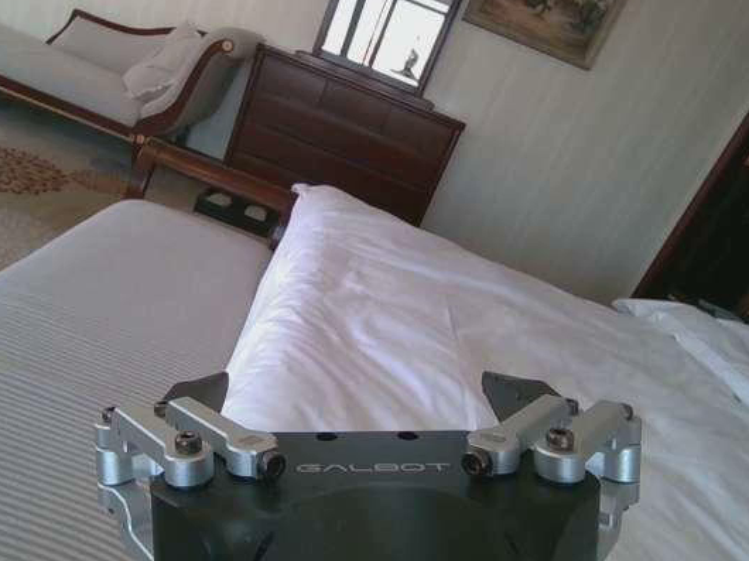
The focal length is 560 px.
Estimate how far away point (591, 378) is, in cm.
106.1
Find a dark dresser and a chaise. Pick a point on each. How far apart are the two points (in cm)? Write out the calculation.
Dark dresser: at (313, 125), depth ~ 299.8 cm
Chaise: at (71, 72), depth ~ 283.0 cm
Gap in the image plane ~ 125.5 cm
Depth gap = 299.8 - 283.0 = 16.8 cm
Straight-line distance = sqrt(gap in the image plane**2 + depth gap**2) = sqrt(125.5**2 + 16.8**2) = 126.6 cm
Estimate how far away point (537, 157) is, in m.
3.425
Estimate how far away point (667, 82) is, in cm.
323.0
